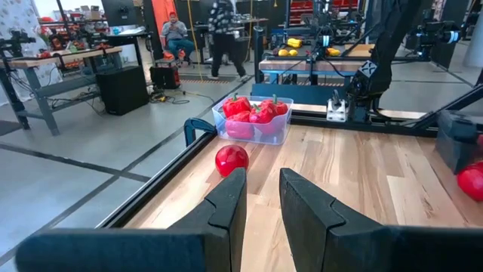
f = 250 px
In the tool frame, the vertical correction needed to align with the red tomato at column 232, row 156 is 13.9 centimetres down.
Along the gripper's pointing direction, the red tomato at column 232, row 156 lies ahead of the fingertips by 33.7 centimetres.
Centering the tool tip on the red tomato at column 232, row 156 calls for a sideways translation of 3.3 centimetres left.
